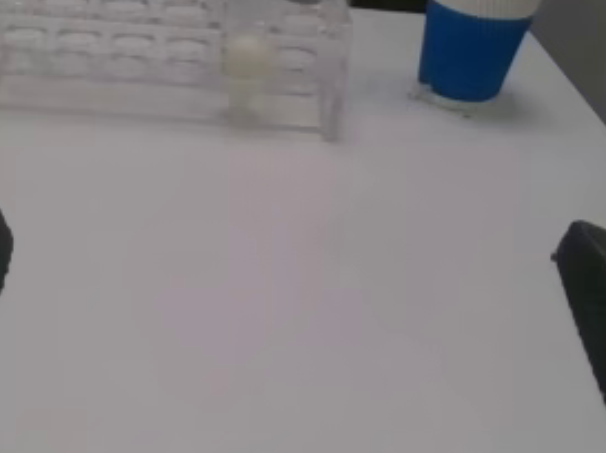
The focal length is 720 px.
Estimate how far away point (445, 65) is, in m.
0.489
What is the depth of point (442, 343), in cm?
32.3
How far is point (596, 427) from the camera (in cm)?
29.1
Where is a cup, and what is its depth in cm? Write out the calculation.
Pixel: (482, 7)
Edge pixels: (426, 24), (523, 36)
Size in the image = sqrt((523 - 426)^2 + (36 - 24)^2) = 98 px
Real size: about 6.3 cm
Distance from the camera = focal length * real size / size in the image = 720 * 6.3 / 98 = 46.3 cm
